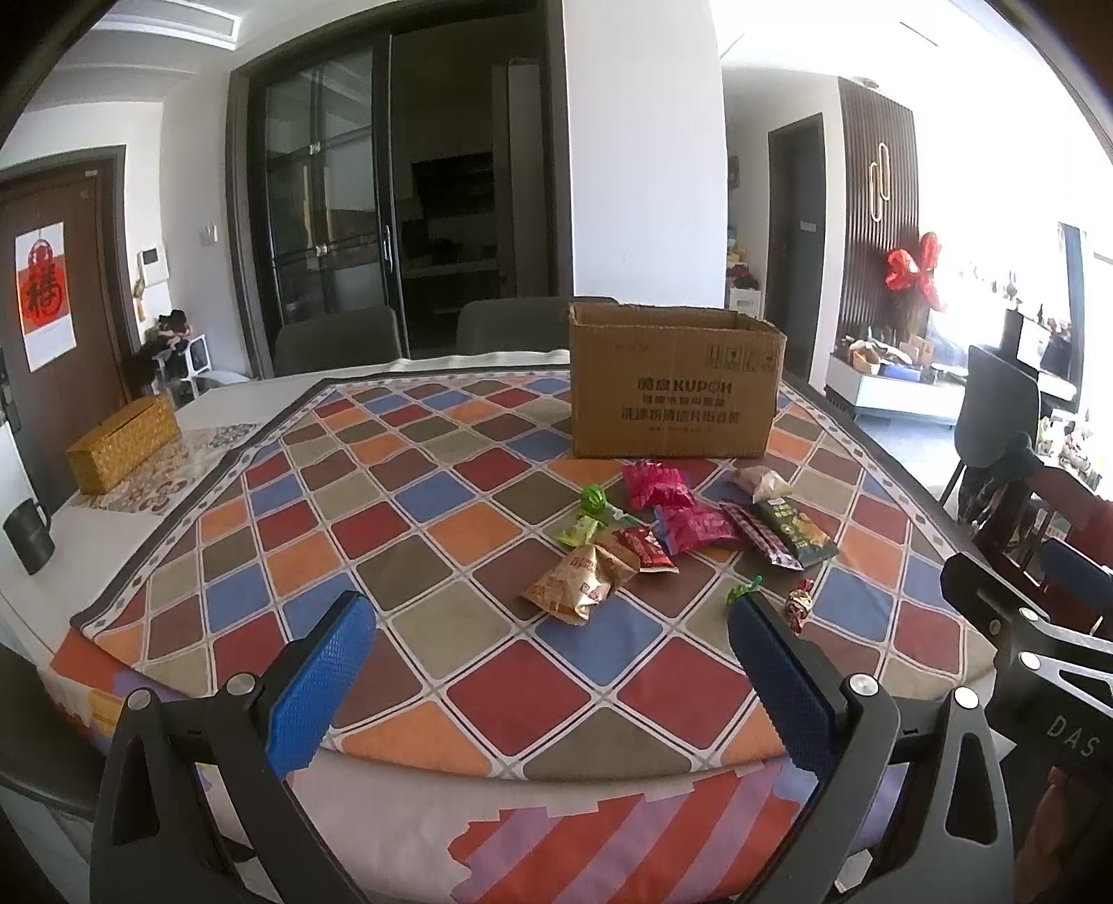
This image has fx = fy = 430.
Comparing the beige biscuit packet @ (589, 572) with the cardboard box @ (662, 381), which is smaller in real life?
The beige biscuit packet.
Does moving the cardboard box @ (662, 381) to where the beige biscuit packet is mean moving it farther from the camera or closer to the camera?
Closer.
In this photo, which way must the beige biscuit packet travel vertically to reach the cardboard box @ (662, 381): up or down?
Up.
